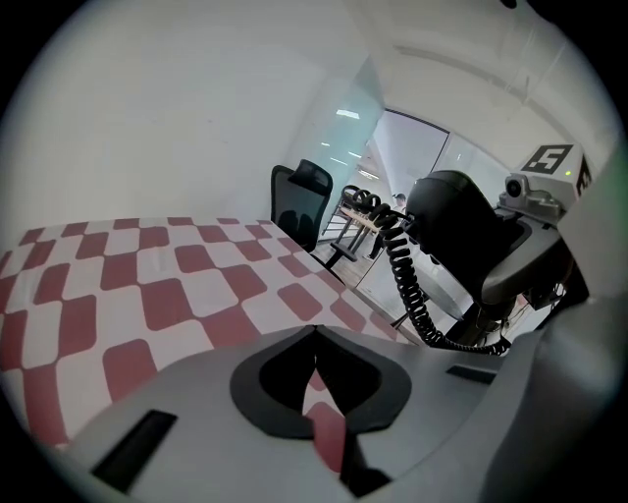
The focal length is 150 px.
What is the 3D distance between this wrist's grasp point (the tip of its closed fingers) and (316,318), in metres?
0.169

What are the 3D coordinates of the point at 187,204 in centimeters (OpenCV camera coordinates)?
(-75.1, -28.4, 70.6)

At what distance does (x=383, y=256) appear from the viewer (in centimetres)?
182.1

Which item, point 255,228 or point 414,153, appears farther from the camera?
point 414,153

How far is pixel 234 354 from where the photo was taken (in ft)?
0.188

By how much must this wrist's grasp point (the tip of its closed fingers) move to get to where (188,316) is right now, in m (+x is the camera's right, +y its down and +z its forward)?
(-0.177, 0.034, 0.046)

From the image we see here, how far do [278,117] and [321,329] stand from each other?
3.950 ft

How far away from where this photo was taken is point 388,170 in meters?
2.616

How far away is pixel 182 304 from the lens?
0.537 ft

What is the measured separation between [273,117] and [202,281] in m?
1.090

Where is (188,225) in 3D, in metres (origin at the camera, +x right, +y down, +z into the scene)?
(-0.319, -0.069, 0.310)

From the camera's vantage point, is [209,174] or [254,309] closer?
[254,309]

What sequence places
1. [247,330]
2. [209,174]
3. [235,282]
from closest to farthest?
[247,330], [235,282], [209,174]

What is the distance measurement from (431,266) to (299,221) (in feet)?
5.483

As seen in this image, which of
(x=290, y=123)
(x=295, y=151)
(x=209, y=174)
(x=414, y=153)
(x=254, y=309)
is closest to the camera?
(x=254, y=309)

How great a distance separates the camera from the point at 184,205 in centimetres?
69.4

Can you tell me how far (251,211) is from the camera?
1108 millimetres

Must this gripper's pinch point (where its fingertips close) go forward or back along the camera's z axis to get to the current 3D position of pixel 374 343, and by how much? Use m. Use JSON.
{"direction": "back", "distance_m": 0.038}

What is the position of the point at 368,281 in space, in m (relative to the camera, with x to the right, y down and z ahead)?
(0.751, 0.401, 1.952)

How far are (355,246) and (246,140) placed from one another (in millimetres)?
2756

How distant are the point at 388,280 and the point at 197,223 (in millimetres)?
2014

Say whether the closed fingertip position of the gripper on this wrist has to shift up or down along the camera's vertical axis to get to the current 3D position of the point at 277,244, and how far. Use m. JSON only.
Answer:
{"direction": "up", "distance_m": 0.078}

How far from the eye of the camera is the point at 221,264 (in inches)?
10.43

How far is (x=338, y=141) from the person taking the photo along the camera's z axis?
1292 mm

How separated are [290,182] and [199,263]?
33.05 inches

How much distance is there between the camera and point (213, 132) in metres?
0.580

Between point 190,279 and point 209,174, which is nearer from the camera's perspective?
point 190,279
